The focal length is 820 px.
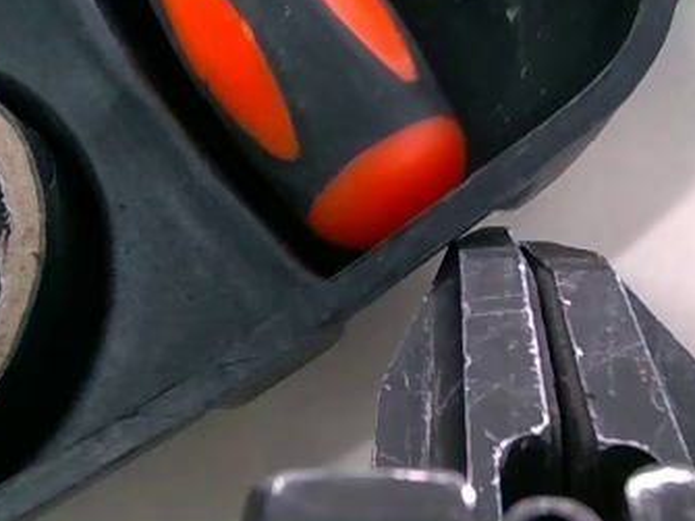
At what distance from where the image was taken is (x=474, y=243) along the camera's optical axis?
0.298 ft

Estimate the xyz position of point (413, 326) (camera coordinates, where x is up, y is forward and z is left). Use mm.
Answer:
(-6, 81, -7)

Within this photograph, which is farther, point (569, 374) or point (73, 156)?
point (73, 156)

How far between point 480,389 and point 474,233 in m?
0.033

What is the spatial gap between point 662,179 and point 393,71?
48mm

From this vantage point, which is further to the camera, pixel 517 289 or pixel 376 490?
pixel 517 289

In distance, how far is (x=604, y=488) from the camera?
62 mm

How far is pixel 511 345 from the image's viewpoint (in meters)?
0.070

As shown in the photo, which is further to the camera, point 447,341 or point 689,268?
point 689,268

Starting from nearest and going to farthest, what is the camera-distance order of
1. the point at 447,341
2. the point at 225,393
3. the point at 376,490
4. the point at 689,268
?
the point at 376,490, the point at 447,341, the point at 225,393, the point at 689,268

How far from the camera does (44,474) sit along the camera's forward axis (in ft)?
0.307

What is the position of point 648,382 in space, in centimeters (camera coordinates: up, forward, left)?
(-1.0, 6.5, -2.5)

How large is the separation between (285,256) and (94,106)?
37mm

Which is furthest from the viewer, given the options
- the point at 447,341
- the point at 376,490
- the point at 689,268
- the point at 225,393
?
the point at 689,268

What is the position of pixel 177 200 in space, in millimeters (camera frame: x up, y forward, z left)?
(9, 120, 23)

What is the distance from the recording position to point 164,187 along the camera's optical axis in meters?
0.121

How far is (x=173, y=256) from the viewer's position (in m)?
0.119

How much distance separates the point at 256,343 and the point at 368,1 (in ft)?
0.150

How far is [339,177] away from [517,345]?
0.041 m

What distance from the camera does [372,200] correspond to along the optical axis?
0.104 metres

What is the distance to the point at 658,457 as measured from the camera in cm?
5.9

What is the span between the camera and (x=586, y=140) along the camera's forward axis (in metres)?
0.099
